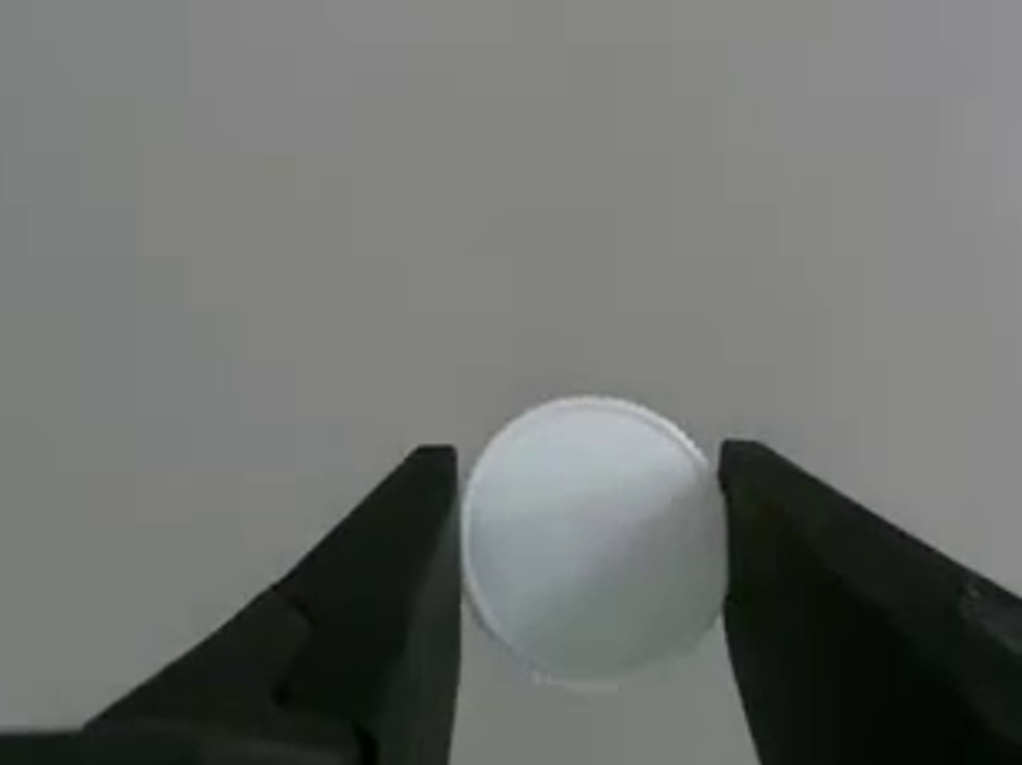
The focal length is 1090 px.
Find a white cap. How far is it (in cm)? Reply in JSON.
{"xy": [596, 509], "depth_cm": 9.4}
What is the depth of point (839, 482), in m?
0.177
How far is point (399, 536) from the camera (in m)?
0.085
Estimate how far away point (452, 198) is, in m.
0.186
